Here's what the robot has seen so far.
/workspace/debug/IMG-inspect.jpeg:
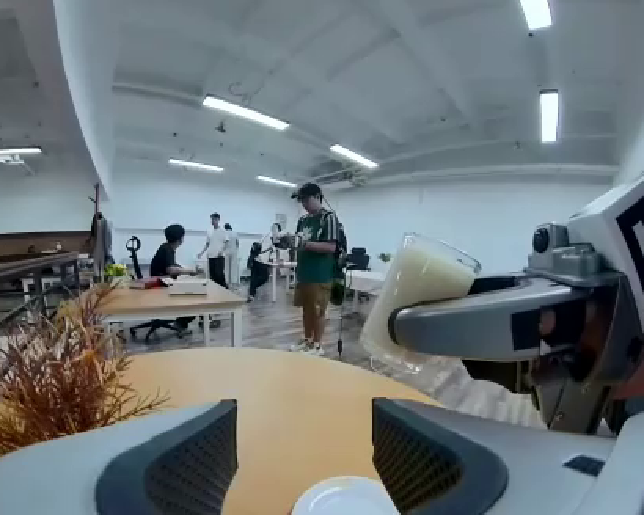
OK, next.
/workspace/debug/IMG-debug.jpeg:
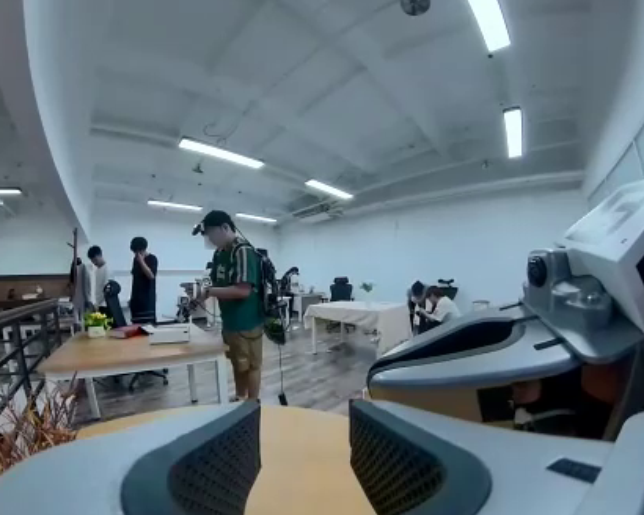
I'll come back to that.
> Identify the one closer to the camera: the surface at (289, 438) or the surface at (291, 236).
surface at (289, 438)
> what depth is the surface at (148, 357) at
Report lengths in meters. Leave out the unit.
0.94
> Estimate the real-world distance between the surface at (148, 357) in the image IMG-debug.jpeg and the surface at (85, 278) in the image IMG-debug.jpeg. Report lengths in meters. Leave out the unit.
1.65
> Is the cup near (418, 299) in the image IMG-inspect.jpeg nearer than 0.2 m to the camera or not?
Yes
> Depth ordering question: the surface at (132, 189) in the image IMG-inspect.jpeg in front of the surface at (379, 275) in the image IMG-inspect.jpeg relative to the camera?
No
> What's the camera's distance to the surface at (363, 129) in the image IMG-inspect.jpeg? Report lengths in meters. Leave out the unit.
4.67
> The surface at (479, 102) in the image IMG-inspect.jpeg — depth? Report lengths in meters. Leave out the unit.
3.30
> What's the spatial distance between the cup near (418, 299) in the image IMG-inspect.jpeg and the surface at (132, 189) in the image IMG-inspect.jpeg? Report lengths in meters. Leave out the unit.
6.69
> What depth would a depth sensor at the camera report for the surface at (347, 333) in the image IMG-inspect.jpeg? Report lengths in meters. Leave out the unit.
3.08
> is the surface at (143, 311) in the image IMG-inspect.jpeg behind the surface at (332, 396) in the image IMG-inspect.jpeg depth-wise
Yes
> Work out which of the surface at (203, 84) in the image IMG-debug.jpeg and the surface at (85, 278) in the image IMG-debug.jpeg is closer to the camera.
surface at (85, 278) in the image IMG-debug.jpeg
